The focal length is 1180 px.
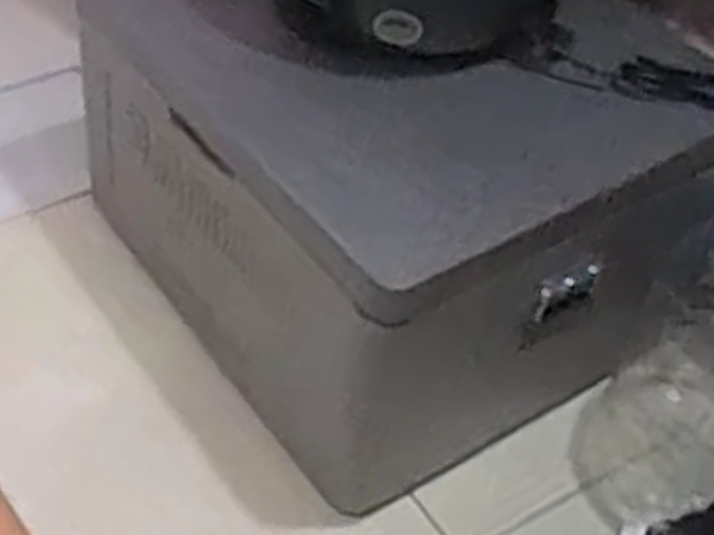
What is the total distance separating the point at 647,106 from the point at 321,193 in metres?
0.40

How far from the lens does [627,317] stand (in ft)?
5.24

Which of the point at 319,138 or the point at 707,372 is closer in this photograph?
the point at 319,138

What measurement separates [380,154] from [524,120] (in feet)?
0.55

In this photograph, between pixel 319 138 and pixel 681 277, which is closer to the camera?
pixel 319 138

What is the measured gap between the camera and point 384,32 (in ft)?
4.47

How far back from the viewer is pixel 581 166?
134.9 cm

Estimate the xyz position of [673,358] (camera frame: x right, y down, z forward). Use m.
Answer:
(0.408, 0.117, 1.598)

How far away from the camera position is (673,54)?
146.4cm

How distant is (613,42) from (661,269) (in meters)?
0.31

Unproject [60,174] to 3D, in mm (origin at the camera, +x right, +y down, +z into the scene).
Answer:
(-430, -135, 1676)

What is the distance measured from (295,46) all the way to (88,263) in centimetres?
47.0

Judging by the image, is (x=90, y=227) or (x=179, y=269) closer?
(x=179, y=269)

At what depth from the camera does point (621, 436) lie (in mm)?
1574

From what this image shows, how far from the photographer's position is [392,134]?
1.37 m

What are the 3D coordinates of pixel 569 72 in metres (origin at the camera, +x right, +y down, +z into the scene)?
(0.253, -0.234, 1.436)

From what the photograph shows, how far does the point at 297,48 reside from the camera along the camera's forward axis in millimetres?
1403

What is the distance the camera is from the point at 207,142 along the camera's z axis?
1384mm

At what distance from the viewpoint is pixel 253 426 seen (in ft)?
5.09

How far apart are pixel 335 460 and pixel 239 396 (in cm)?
15.2

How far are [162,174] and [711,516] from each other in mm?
731
